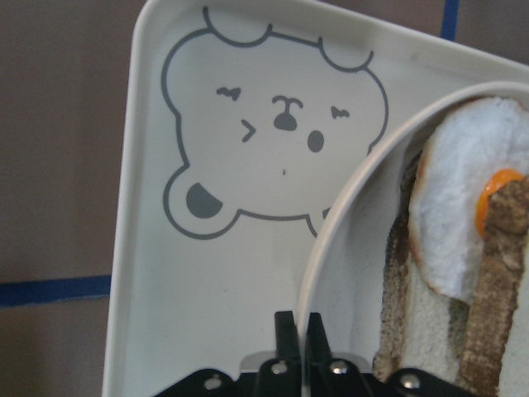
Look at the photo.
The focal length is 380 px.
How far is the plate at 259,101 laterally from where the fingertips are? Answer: left: 1.6 cm
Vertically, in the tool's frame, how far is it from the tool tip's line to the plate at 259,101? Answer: up: 10.1 cm
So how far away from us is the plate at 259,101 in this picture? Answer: roughly 18.2 cm
